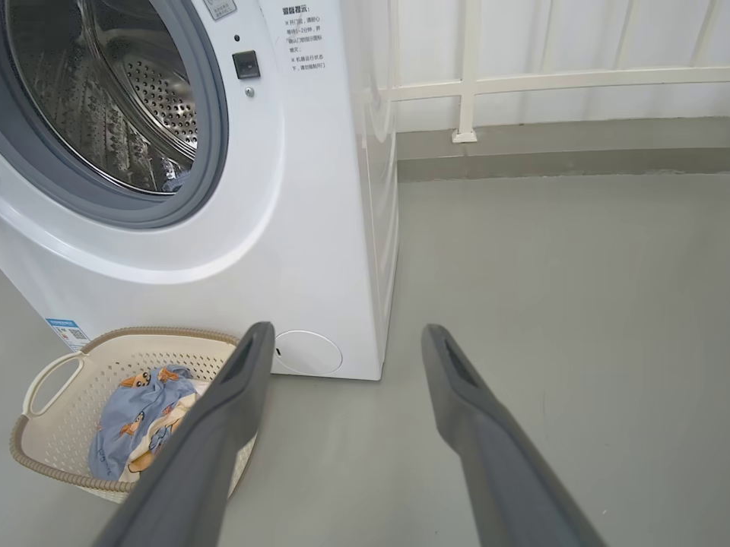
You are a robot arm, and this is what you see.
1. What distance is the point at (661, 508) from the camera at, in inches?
roughly 17 in
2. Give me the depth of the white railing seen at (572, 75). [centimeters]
roughly 99 cm
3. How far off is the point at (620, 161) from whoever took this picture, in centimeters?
roughly 103 cm
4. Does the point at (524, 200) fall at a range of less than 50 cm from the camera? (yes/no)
no
